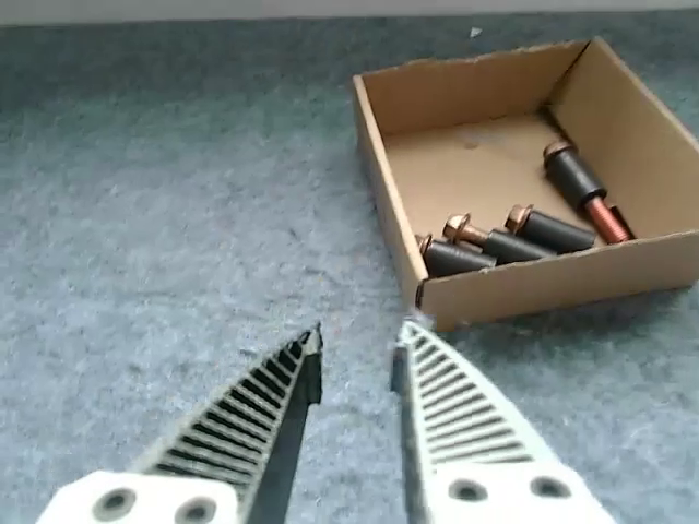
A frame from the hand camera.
### The box at [546, 289] — depth? Round it.
The box at [546, 289] sits about 23 centimeters away.

### Estimate how far the spot at [590, 287] lies from the box at [546, 289] in the physical scene. Round it.
I'd say 2 centimeters.

### Could you estimate how far the spot at [318, 44] is from the camera? Round it.
Close to 41 centimeters.

### What's the length of the vector from the spot at [359, 23] to the spot at [531, 135]? Round it.
19 centimeters

### What's farther from the viewpoint: the spot at [531, 135] or the spot at [45, 441]?
That would be the spot at [531, 135].

